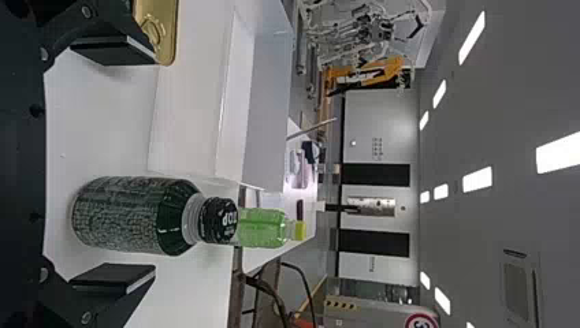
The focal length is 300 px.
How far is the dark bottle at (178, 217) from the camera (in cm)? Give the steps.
Actual size ≈ 13.6 cm
Endpoints: (71, 209), (236, 222)
Size in the image = √((236 - 71)² + (222 - 209)²) = 166 px
Distance = focal length · actual size / size in the image = 300 · 13.6 / 166 = 24.6 cm
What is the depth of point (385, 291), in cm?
721.2
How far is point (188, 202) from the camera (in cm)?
23.7
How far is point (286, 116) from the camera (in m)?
0.576
